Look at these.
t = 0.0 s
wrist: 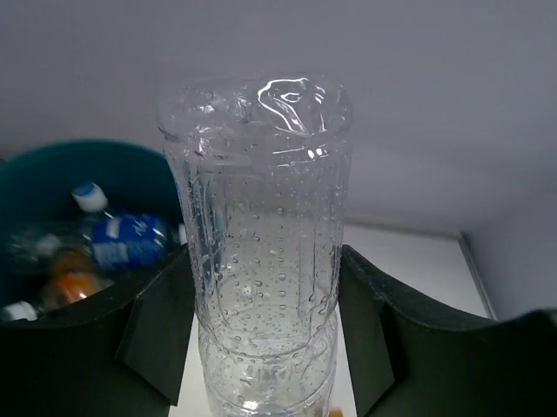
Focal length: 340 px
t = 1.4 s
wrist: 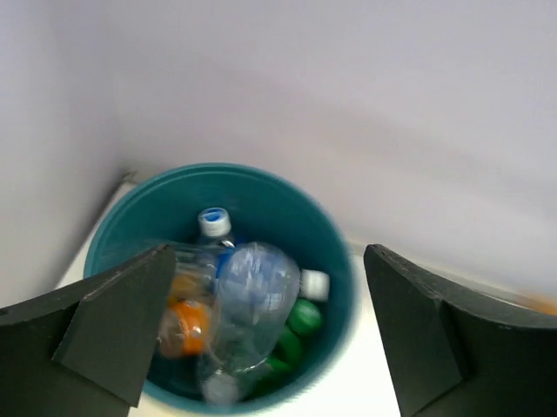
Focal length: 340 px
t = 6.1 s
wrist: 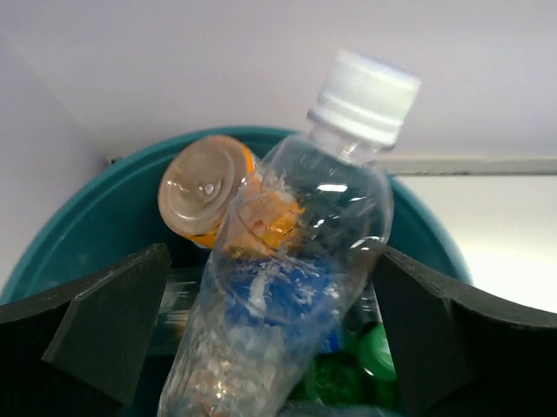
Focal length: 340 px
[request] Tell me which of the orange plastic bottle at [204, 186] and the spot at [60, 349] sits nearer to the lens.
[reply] The spot at [60, 349]
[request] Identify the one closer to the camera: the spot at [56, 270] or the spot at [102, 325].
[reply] The spot at [102, 325]
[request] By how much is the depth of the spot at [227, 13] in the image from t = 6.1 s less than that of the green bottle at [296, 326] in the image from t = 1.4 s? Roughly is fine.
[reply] 55 millimetres
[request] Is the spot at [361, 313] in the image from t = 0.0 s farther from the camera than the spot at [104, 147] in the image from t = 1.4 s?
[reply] No
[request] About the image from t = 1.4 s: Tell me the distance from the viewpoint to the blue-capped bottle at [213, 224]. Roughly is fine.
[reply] 413 millimetres
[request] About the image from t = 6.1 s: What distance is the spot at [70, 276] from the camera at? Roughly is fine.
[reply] 202 millimetres
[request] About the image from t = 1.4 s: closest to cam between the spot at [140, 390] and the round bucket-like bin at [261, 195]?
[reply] The spot at [140, 390]
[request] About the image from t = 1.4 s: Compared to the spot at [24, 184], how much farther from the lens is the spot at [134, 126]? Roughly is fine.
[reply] 148 millimetres
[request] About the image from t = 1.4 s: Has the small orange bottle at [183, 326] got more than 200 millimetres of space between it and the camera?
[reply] Yes
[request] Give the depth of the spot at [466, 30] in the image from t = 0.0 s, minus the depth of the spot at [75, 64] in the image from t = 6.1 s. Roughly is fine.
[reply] 113 millimetres
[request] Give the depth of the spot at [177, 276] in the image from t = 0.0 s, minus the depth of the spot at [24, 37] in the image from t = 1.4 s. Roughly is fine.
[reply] -232 millimetres
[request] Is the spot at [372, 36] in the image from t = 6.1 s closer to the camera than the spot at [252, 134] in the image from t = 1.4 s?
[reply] Yes
